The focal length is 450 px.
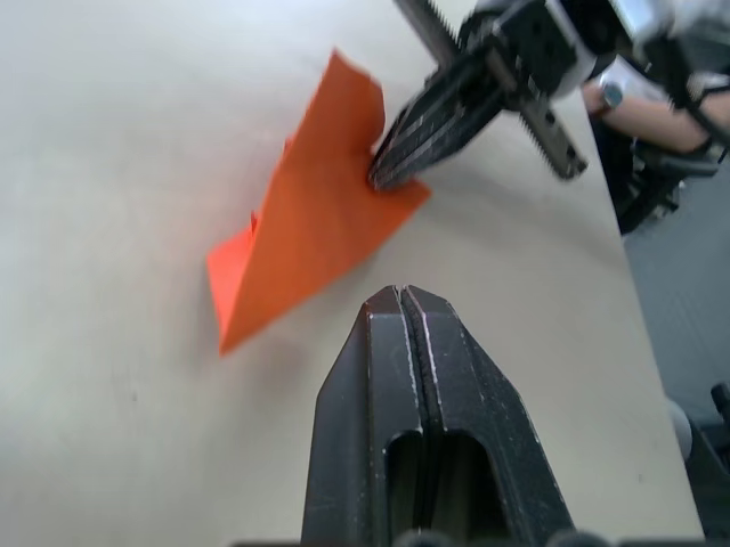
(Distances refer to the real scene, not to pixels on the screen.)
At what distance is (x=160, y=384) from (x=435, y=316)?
3.76 inches

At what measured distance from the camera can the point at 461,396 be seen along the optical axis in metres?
0.06

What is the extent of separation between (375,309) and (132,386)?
3.60 inches

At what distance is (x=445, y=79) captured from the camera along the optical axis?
18.7 centimetres

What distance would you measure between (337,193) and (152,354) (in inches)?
3.59

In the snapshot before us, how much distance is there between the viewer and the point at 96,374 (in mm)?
128

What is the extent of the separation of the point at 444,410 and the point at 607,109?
0.90 metres

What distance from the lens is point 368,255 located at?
0.609 ft

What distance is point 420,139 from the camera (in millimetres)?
188

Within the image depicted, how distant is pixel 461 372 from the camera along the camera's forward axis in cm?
6.5

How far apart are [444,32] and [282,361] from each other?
171 mm

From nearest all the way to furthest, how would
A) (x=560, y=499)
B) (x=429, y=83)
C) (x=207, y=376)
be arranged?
(x=560, y=499)
(x=207, y=376)
(x=429, y=83)

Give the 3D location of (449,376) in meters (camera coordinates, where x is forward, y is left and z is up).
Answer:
(0.065, -0.012, -0.015)

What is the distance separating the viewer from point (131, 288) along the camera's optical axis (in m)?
0.15

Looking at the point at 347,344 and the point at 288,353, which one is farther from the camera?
the point at 288,353

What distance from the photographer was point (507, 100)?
0.19m

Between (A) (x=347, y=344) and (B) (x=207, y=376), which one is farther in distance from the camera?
(B) (x=207, y=376)

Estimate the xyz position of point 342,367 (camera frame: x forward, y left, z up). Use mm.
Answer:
(68, 3, -14)

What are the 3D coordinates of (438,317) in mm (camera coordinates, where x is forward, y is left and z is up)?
(74, -12, -7)

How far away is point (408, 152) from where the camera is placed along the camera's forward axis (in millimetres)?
189

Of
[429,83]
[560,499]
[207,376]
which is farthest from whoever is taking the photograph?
[429,83]

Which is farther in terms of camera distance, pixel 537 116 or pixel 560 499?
pixel 537 116
